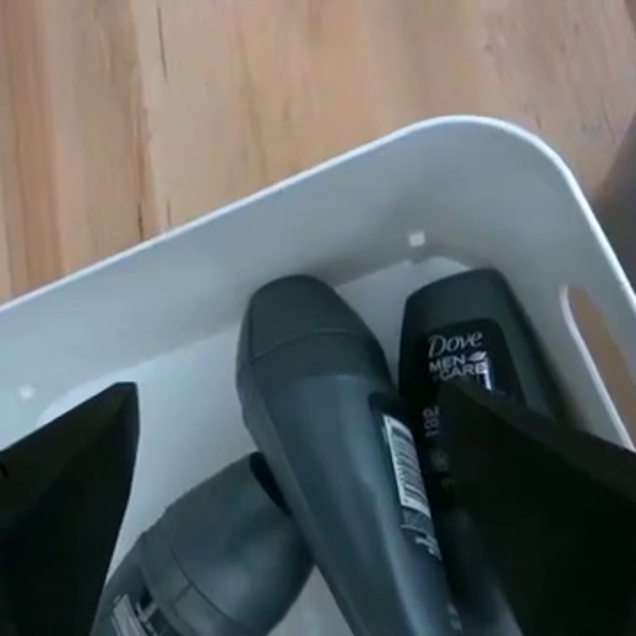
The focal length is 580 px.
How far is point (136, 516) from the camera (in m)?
0.207
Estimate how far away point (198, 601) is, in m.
0.155
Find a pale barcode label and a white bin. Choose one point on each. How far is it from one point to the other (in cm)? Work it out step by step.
Pale barcode label: at (401, 444), depth ≈ 13.5 cm
White bin: at (456, 188), depth ≈ 14.2 cm
Difference in the image plane ≈ 6.4 cm
Depth difference = 14.2 - 13.5 = 0.7 cm
Total distance = √(difference in the image plane² + depth difference²) = √(6.4² + 0.7²) = 6.4 cm
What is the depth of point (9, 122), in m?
0.256
